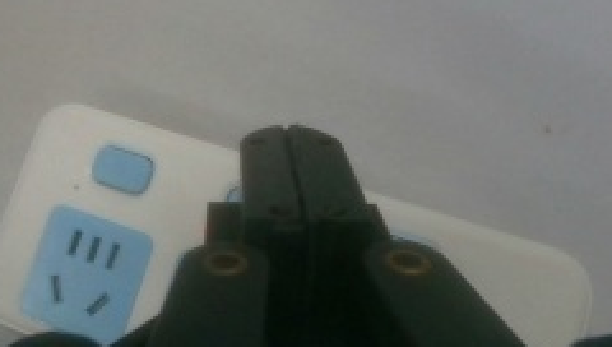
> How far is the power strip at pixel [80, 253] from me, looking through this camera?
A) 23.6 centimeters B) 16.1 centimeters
B) 16.1 centimeters
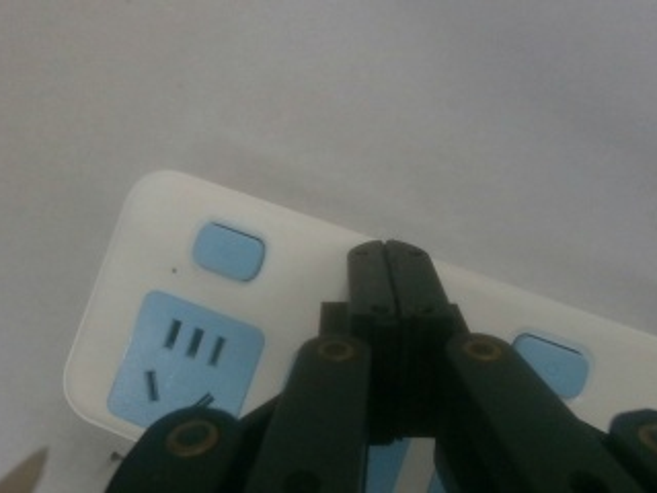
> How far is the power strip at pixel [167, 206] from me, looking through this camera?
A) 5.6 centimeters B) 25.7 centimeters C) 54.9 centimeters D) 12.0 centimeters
D) 12.0 centimeters
